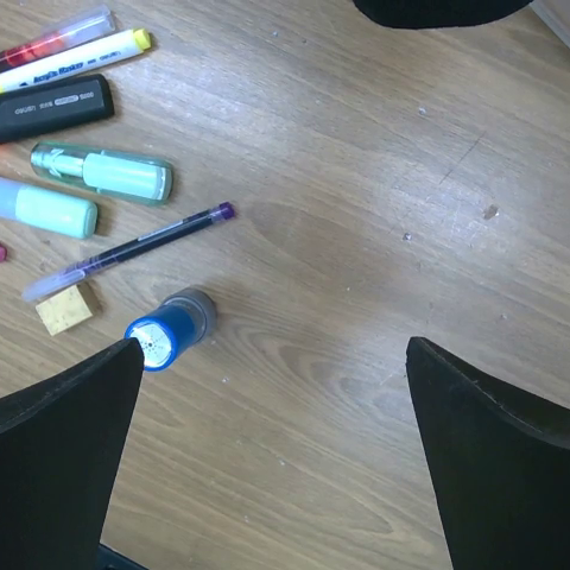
Q1. If you stood in front of the camera looking at it, would the yellow marker @ column 51, row 70 be on your left?
A1. no

Q2. In the picture, if the tan block @ column 68, row 306 slid a little to the right, would the sideways gap between the tan block @ column 68, row 306 and the small blue cylinder @ column 166, row 329 widen?
A2. no

Q3. If the small blue cylinder @ column 166, row 329 should be pushed toward the yellow marker @ column 51, row 70, do the fingers go on its left or right side in the camera image?
A3. right

Q4. In OpenGL-style texture coordinates with v = 0 at the bottom of the image, which has the greater v, the orange marker @ column 27, row 115 or the tan block @ column 68, row 306?
A4. the orange marker

